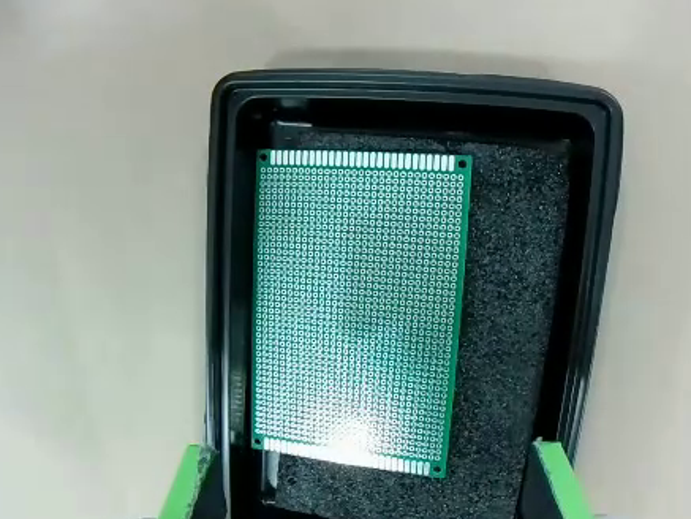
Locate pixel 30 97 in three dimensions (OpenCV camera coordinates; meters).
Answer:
(-0.153, -0.081, 0.241)

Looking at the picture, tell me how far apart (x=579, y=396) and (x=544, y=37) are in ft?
0.43

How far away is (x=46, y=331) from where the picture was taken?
253mm

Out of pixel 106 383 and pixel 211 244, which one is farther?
pixel 106 383

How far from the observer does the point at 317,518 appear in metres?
0.22

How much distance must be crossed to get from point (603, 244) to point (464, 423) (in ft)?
0.27

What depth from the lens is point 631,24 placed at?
0.18 metres

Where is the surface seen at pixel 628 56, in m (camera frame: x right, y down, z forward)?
(0.105, -0.078, 0.185)

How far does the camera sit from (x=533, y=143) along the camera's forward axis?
186 mm

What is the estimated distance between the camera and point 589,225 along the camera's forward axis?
0.17 m

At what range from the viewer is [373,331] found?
20.4 cm

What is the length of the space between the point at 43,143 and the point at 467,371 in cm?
21.6

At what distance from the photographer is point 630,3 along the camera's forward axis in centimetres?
18.2

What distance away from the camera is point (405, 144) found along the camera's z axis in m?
0.20

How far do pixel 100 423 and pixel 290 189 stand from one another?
15.2 cm

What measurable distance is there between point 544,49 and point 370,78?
0.07 metres

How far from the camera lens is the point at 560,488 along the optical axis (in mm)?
107

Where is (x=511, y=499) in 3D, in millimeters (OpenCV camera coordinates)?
(65, 92, 200)

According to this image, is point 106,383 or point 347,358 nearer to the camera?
point 347,358

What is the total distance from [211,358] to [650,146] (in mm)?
180
